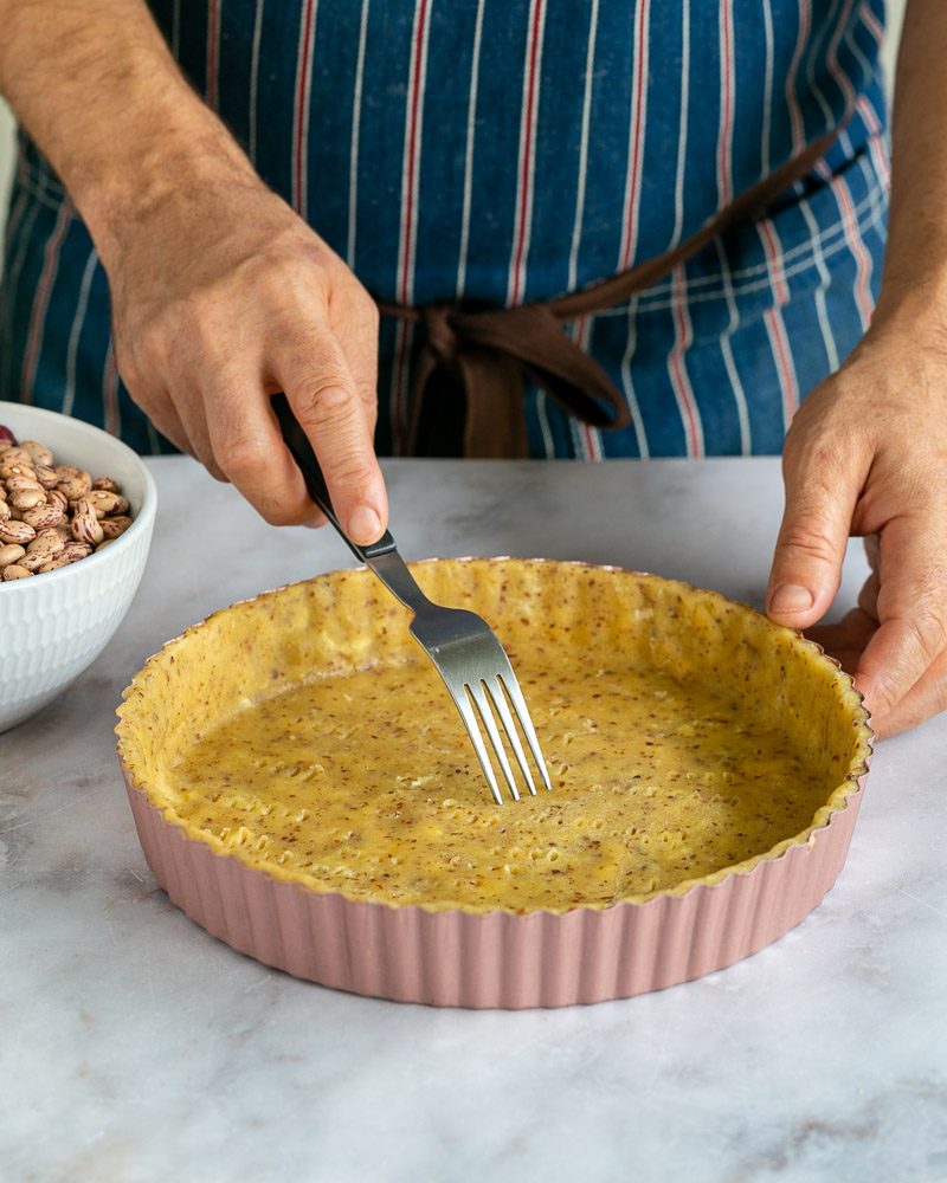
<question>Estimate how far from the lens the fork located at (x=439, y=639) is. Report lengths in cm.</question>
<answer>78.4 centimetres</answer>
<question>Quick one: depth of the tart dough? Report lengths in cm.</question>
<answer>77.8 centimetres</answer>
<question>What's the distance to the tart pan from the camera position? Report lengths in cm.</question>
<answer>67.0 centimetres</answer>
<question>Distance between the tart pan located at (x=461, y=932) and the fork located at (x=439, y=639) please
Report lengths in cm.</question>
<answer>14.2 centimetres</answer>
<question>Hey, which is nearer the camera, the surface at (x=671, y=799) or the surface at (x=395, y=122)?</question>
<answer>The surface at (x=671, y=799)</answer>
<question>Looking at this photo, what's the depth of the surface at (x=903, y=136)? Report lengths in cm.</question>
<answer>94.9 centimetres</answer>
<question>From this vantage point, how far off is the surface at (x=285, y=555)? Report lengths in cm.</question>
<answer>94.7 centimetres</answer>
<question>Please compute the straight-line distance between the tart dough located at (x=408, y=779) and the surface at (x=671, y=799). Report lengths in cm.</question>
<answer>9.0 centimetres</answer>
